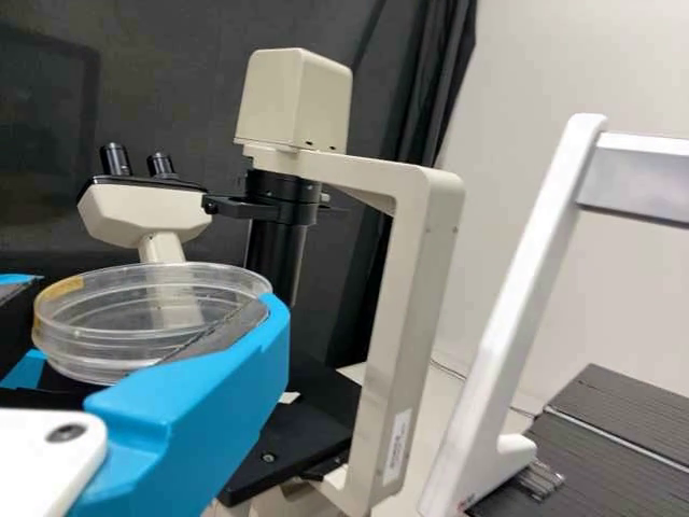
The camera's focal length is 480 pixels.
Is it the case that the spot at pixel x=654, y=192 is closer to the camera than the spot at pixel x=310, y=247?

yes

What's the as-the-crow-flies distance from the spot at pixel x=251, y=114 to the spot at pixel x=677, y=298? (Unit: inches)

32.0

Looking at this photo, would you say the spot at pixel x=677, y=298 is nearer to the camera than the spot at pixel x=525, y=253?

no

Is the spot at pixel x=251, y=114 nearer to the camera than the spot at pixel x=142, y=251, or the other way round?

spot at pixel x=251, y=114

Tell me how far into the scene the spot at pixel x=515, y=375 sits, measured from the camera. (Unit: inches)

13.1

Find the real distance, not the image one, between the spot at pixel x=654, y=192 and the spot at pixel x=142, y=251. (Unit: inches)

16.8

